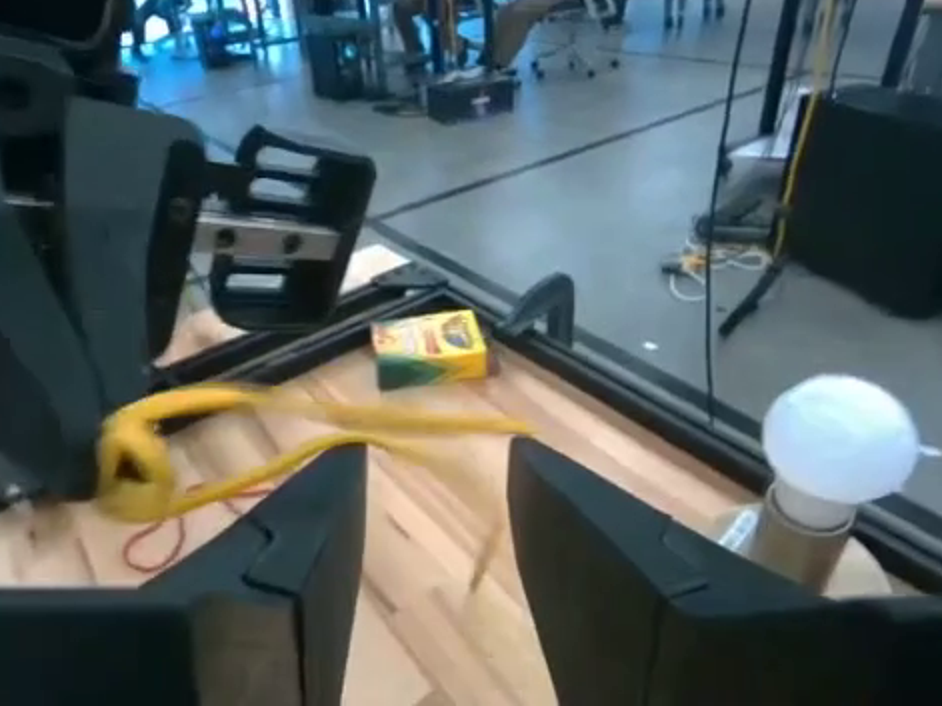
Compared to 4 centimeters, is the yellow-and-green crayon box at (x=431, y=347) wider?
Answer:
Yes
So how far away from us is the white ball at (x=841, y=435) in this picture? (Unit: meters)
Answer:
Around 0.282 meters
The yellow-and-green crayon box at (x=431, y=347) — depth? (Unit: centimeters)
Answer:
Around 56.9 centimeters
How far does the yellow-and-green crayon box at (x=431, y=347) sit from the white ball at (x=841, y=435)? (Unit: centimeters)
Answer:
Around 33.2 centimeters
